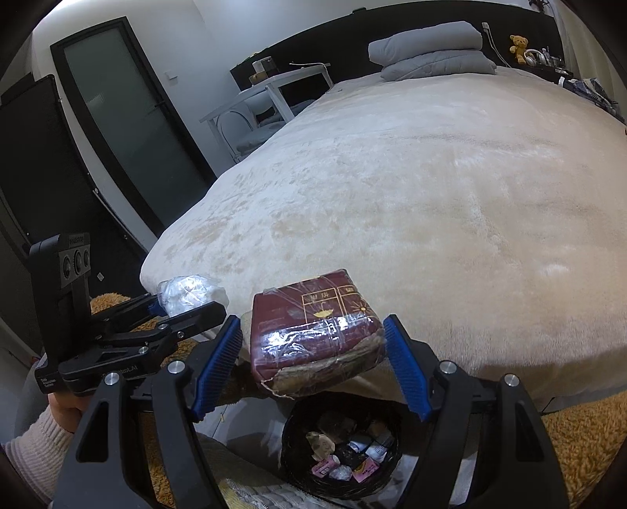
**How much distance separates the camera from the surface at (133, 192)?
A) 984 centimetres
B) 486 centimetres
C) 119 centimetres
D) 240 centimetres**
C

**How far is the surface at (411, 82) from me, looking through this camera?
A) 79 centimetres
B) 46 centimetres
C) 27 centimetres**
A

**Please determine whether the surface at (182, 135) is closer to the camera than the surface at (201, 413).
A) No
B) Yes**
A

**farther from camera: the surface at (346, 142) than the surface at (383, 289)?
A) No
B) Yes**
B

